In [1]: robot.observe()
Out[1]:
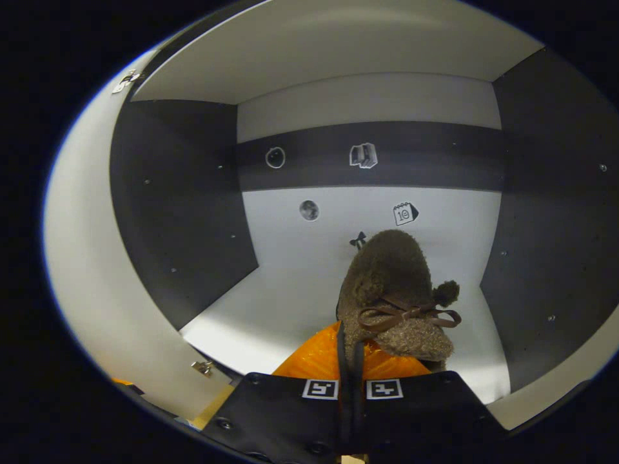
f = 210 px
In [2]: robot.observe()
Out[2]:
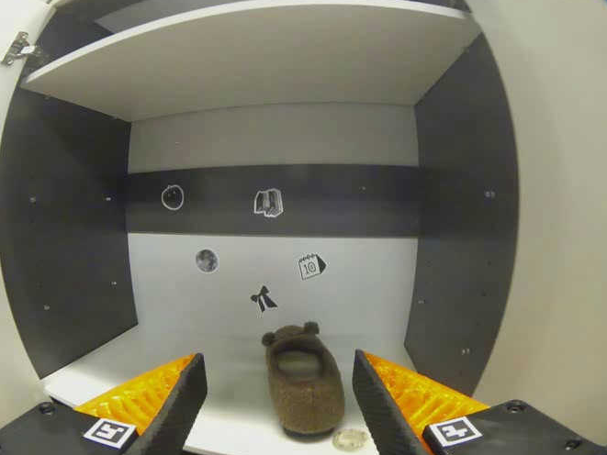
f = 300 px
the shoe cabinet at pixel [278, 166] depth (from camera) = 44.3 cm
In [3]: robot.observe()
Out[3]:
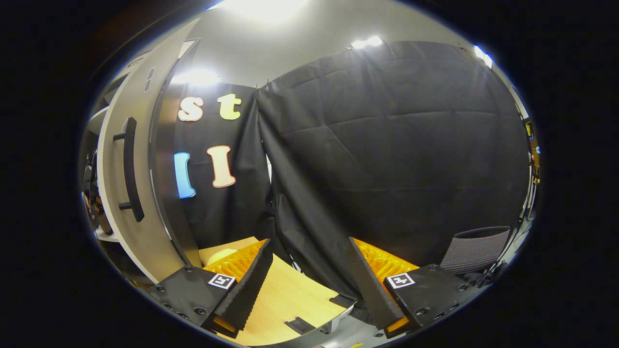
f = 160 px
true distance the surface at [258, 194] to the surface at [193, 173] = 48.4 cm
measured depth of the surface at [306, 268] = 91.4 cm
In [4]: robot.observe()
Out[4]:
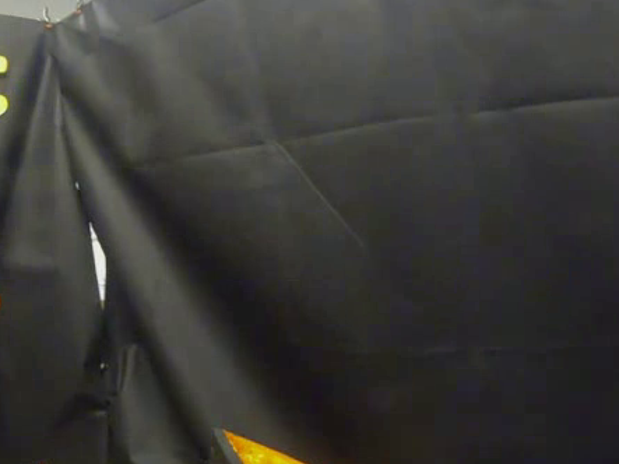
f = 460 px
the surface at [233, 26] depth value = 74.5 cm
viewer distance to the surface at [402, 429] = 62.8 cm
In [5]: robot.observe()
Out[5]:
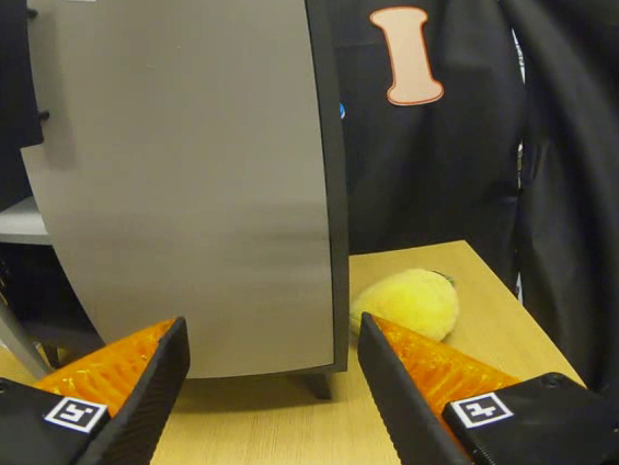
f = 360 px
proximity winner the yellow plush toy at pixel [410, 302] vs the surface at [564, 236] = the yellow plush toy at pixel [410, 302]
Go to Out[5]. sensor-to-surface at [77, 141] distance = 21.4 cm
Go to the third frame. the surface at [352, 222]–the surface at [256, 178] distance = 71.2 cm
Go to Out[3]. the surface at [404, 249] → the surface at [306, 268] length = 69.5 cm
